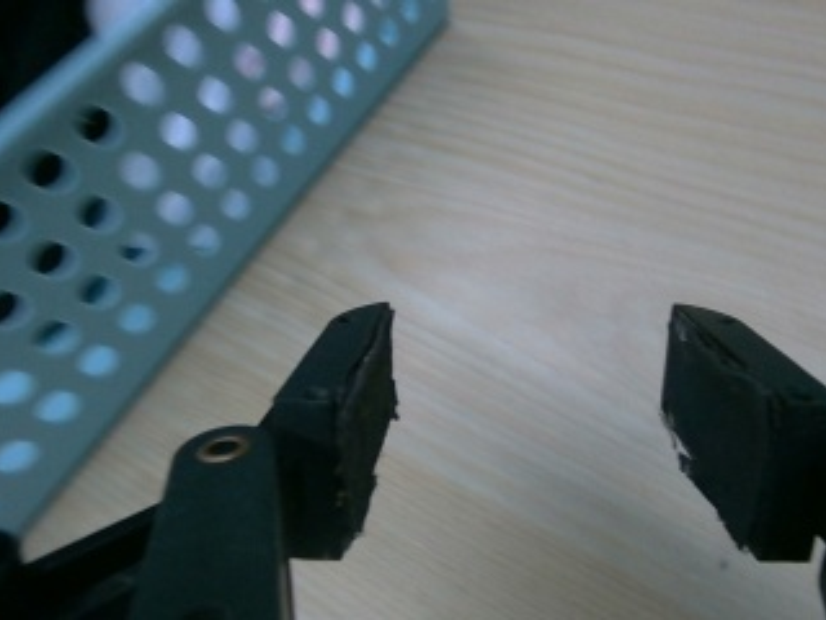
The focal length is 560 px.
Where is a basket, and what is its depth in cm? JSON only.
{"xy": [120, 189], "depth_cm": 14.0}
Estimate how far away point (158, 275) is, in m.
0.161
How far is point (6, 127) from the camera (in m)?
0.114
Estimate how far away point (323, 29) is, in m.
0.179
